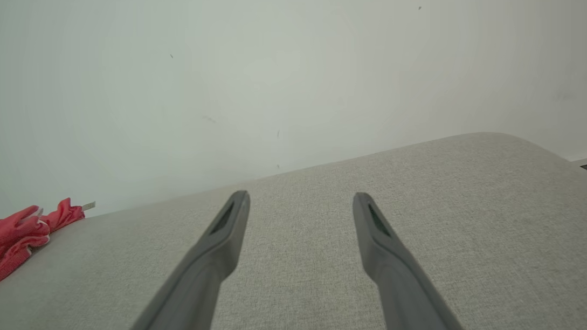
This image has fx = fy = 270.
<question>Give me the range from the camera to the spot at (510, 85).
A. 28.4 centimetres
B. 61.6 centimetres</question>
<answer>B</answer>
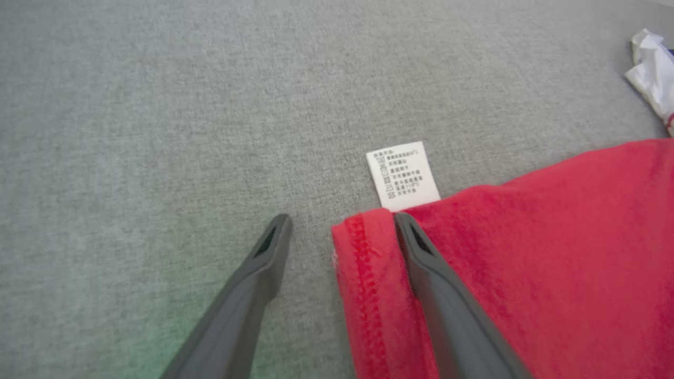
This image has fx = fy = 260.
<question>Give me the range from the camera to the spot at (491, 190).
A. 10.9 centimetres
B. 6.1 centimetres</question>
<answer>A</answer>
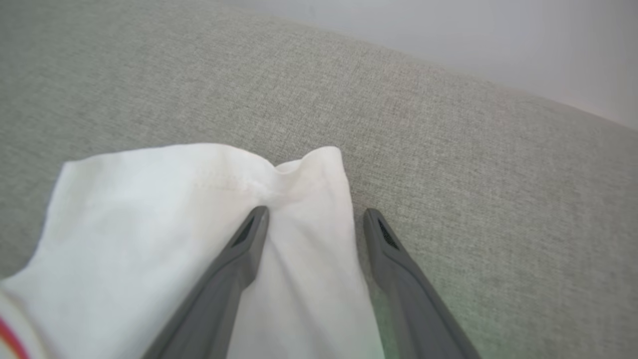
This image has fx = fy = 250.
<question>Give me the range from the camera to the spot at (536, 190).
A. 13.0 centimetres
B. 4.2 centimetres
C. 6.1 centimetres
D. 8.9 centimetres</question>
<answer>A</answer>
